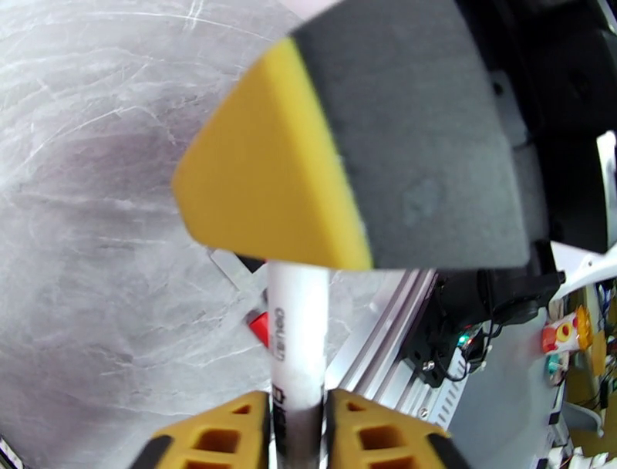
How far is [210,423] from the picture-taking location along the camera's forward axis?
69 mm

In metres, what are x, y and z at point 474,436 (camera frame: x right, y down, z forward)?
(0.221, 0.245, 0.307)

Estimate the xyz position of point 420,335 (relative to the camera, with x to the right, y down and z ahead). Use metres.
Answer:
(0.122, 0.094, 0.305)

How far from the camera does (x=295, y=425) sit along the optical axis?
83 millimetres

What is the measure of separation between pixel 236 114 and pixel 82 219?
213 mm

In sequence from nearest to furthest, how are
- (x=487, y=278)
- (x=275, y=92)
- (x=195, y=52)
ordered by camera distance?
(x=275, y=92) < (x=487, y=278) < (x=195, y=52)

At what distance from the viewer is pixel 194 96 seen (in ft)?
0.942

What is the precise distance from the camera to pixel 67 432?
0.136 meters

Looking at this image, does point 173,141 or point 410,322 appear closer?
point 173,141

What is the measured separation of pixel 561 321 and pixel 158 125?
0.743 meters

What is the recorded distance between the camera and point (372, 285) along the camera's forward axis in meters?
0.309

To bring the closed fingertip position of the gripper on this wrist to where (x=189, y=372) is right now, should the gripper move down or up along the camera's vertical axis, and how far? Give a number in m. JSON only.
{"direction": "down", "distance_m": 0.040}

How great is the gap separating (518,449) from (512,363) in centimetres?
16.4

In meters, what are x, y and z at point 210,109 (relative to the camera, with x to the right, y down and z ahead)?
(-0.089, -0.131, 0.290)

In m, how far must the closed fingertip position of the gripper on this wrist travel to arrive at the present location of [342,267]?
0.064

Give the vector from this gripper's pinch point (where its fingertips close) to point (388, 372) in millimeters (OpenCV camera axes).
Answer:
(79, 74, 190)

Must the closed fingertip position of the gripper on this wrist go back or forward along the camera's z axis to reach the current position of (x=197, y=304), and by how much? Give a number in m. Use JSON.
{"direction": "forward", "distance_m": 0.130}

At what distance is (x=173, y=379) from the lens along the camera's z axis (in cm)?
19.1

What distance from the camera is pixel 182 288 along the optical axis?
0.718ft

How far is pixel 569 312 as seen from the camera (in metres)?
0.531

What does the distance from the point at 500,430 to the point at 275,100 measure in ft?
1.680

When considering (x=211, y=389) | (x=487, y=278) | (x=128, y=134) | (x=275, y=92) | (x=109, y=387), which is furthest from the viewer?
(x=487, y=278)

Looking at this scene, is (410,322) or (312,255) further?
(410,322)

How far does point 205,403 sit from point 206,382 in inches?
0.58

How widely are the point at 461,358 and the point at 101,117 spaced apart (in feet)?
1.513

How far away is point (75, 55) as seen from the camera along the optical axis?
0.228 meters

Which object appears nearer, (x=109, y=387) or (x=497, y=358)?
(x=109, y=387)
